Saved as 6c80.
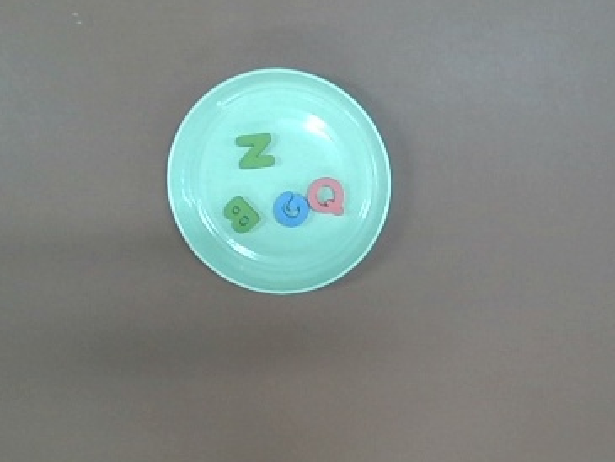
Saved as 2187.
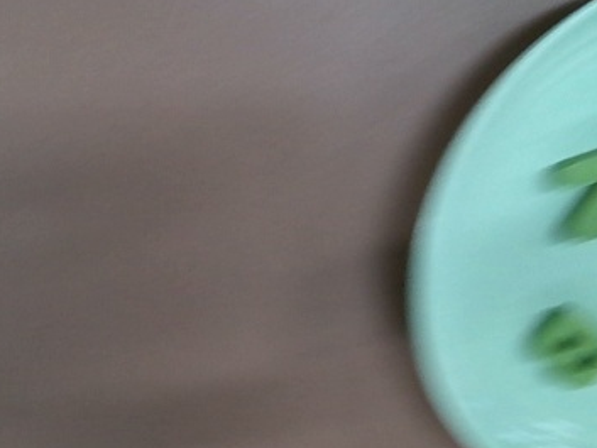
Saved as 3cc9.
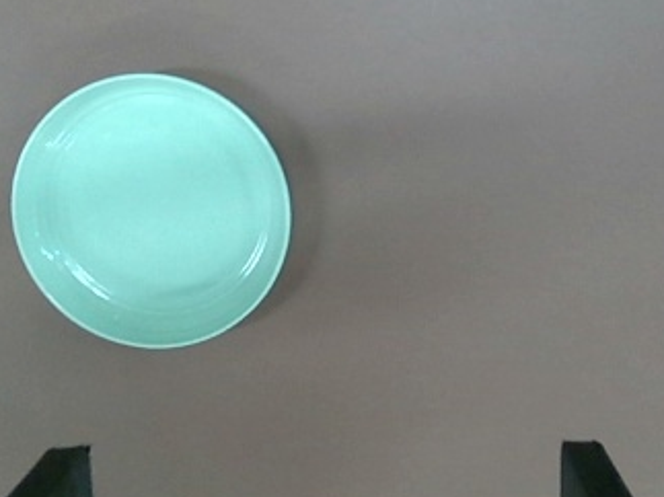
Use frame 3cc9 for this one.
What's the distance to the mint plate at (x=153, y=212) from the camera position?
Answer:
The mint plate at (x=153, y=212) sits about 590 mm away.
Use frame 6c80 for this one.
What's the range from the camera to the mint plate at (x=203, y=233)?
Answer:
Depth: 609 mm.
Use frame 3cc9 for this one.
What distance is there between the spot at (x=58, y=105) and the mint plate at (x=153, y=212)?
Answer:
Estimated: 100 mm.
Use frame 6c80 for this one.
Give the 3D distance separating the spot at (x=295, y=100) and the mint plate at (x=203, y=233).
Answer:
roughly 147 mm
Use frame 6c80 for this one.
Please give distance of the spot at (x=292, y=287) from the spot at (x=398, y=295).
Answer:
I get 102 mm.
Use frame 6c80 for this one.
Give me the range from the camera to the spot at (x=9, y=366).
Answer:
About 668 mm from the camera.
